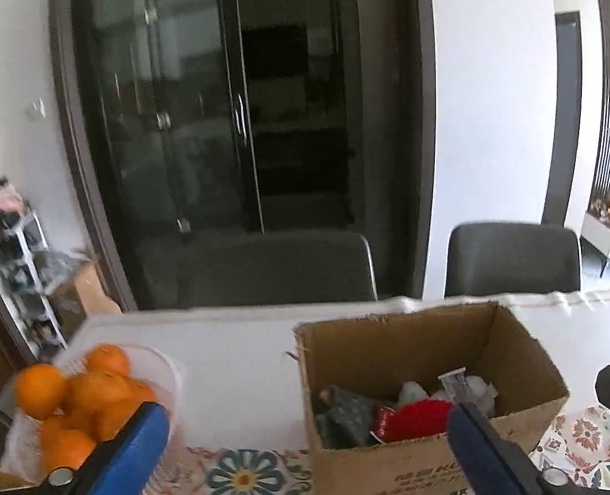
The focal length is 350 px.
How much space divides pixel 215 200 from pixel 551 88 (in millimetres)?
1603

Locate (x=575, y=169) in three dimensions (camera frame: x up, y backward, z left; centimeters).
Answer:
(78.8, -221.9, -225.8)

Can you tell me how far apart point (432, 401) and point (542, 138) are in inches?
57.87

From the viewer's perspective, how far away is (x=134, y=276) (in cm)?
169.7

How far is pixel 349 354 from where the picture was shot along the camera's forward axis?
0.355 meters

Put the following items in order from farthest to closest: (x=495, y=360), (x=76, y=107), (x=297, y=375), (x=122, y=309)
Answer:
(x=122, y=309)
(x=76, y=107)
(x=297, y=375)
(x=495, y=360)

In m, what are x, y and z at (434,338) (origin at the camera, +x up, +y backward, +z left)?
(-0.098, -0.356, -0.145)

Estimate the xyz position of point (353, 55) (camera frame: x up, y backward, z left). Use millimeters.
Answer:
(871, -1364, -207)

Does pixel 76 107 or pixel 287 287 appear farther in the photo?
pixel 76 107

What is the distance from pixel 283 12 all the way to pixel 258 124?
56.4 cm

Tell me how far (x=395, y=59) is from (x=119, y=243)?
1.589 meters

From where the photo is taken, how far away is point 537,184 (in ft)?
4.326

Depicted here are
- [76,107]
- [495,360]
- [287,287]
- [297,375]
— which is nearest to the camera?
[495,360]

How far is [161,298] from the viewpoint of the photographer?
5.771 feet

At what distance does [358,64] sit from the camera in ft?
4.536

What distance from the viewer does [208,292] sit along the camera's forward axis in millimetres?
637

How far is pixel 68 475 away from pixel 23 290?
186.0 cm

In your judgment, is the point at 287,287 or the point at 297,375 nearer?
the point at 297,375

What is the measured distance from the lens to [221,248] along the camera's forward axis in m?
0.629

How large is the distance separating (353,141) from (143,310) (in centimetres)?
142.7

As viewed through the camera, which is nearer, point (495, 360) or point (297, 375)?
point (495, 360)

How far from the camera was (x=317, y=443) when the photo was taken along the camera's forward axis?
8.28 inches

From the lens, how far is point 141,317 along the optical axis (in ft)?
2.068
